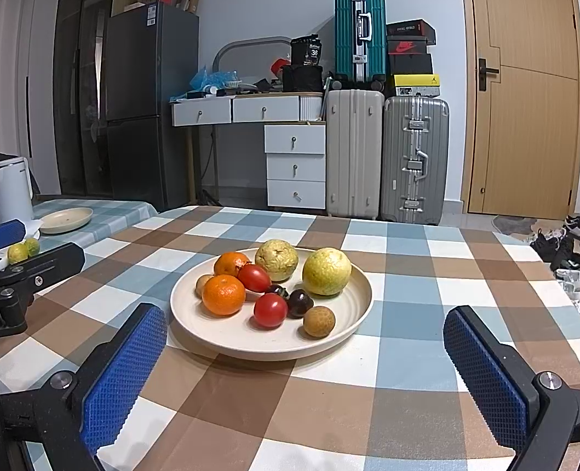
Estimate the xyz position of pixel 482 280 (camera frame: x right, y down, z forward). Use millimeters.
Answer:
(239, 60, 368)

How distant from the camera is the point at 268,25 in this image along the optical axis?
203.6 centimetres

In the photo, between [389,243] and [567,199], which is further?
[567,199]

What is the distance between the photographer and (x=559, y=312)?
0.915 ft

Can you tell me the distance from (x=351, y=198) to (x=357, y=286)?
4.985ft

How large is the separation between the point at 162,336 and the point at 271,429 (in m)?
0.133

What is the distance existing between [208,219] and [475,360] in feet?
1.893

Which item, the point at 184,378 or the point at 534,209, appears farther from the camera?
the point at 534,209

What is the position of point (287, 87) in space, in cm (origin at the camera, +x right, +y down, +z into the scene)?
(-1.8, -84.4, 178.8)

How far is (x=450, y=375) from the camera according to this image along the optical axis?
0.754 ft

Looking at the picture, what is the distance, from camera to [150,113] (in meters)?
1.942

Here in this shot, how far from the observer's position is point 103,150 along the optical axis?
2.257 m

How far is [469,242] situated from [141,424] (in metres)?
0.503

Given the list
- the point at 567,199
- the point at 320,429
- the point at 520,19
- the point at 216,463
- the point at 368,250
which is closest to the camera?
the point at 216,463

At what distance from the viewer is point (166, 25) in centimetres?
179.1

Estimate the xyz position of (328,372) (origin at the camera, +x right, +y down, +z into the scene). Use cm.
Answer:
(3.0, 10.9, 24.9)

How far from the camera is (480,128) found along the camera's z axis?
1902mm

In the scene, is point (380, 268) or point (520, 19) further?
point (520, 19)

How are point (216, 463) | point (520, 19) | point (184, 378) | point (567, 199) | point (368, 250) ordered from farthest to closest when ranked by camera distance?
point (567, 199) > point (520, 19) > point (368, 250) > point (184, 378) > point (216, 463)

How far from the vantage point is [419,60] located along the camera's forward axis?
5.157 feet

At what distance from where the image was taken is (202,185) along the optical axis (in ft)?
8.065

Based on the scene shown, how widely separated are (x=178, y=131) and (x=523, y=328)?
2.256 m

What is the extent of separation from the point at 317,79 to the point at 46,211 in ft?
4.953
